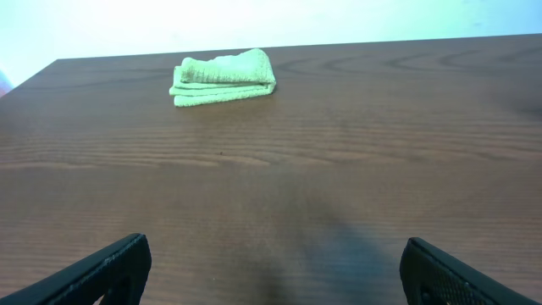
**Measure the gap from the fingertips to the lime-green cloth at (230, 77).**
Roughly 36.2cm.

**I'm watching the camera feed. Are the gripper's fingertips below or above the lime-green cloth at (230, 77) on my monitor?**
Below.

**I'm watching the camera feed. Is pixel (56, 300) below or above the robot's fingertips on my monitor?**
Below.

